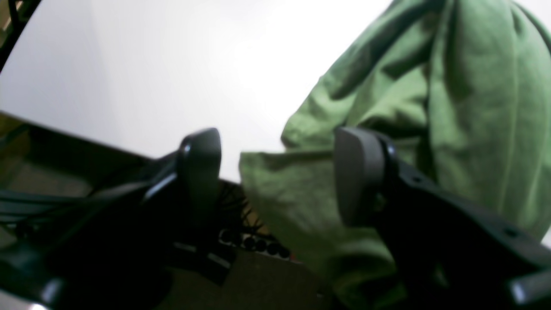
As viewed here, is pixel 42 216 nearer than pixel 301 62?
No

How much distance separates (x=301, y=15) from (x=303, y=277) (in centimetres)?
83.4

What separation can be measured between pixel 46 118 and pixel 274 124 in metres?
0.21

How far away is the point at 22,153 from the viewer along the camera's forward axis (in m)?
1.07

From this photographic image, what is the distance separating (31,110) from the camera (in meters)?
0.21

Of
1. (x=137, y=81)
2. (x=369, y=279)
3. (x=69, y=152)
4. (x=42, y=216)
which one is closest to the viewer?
(x=369, y=279)

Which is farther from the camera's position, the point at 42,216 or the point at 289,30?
the point at 42,216

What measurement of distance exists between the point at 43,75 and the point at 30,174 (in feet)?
4.04

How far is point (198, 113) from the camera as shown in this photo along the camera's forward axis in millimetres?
203

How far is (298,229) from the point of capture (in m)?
0.17

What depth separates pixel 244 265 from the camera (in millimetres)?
853

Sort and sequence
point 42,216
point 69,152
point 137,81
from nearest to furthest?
point 137,81 < point 42,216 < point 69,152

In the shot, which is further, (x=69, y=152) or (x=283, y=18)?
(x=69, y=152)

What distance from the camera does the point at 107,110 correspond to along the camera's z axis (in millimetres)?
208

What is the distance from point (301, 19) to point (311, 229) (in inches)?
7.45

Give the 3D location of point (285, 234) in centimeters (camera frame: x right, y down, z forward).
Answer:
(0.4, 5.8, 17.6)

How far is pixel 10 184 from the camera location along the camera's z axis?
103.5cm

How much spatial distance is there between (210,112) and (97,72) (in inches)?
4.70

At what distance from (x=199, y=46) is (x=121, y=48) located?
0.253 feet

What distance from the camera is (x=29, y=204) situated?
52.2cm

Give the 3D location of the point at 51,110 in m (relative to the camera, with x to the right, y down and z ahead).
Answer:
(-0.209, -0.043, 0.211)

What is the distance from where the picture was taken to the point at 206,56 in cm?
21.6

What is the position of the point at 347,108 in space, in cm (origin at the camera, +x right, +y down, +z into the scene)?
(4.9, -3.6, 17.3)
